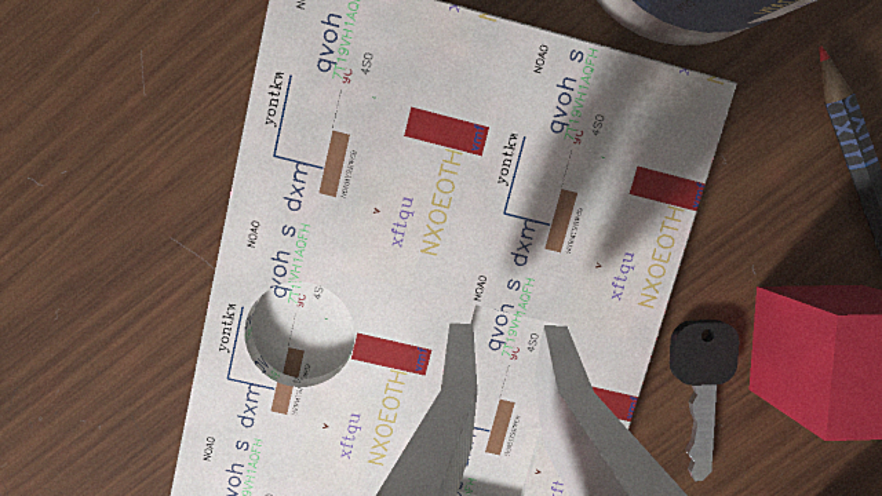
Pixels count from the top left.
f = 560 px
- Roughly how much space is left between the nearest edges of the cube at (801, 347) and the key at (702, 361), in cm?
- 0.6 cm
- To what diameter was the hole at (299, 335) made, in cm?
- 3.0 cm
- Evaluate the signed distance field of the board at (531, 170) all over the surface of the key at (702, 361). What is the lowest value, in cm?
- 0.8 cm
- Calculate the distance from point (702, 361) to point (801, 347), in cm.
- 2.6 cm
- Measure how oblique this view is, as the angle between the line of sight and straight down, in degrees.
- 9°
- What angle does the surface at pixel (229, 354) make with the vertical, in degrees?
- 90°
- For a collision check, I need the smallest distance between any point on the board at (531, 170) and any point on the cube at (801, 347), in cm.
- 2.9 cm
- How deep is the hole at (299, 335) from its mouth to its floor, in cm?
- 0.7 cm
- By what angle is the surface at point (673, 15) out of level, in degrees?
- 90°
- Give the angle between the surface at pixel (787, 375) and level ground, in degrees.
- 90°
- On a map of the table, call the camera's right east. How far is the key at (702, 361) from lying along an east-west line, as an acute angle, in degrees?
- 89°
